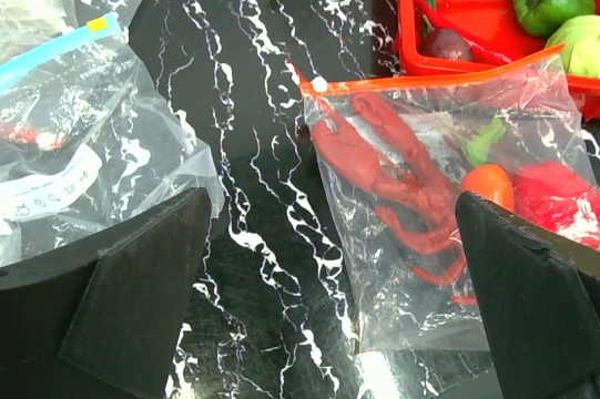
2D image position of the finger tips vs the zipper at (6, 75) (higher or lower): Lower.
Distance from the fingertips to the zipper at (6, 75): 326 mm.
